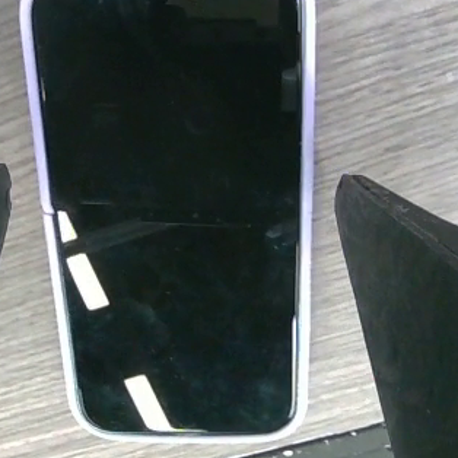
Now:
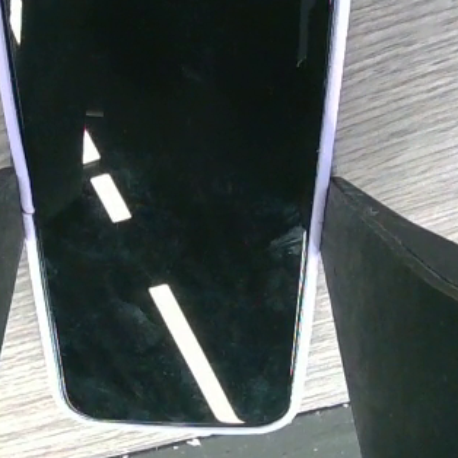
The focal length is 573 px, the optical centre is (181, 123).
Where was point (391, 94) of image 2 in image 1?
[385, 112]
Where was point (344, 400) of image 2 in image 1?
[353, 426]
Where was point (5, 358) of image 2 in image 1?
[25, 367]
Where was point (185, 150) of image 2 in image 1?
moved
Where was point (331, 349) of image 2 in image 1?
[338, 367]
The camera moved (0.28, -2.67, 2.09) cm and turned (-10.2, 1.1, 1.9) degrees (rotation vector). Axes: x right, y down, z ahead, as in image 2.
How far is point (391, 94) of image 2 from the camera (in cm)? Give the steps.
In image 1: (385, 112)
Lens distortion: small
With the camera's turn undone = (385, 112) rotated by (10.2, -1.1, -1.9) degrees = (375, 2)
Disparity in y = 2 - 94 = -92 px
Pixels from centre = 2 - 123 = -121 px
Depth = (focal length × move down - pixels from centre × move ahead) / disparity = (573 × (-2.67) - (-121) × 2.09) / (-92) = (-1529.91 - (-252.89)) / (-92) = -1277.02 / (-92) = 13.9 cm
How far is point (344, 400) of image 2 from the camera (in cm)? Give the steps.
In image 1: (353, 426)
Lens distortion: small
With the camera's turn undone = (353, 426) rotated by (10.2, -1.1, -1.9) degrees = (337, 299)
Disparity in y = 299 - 400 = -101 px
Pixels from centre = 299 - 123 = 176 px
Depth = (focal length × move down - pixels from centre × move ahead) / disparity = (573 × (-2.67) - 176 × 2.09) / (-101) = (-1529.91 - 367.84) / (-101) = -1897.75 / (-101) = 18.8 cm
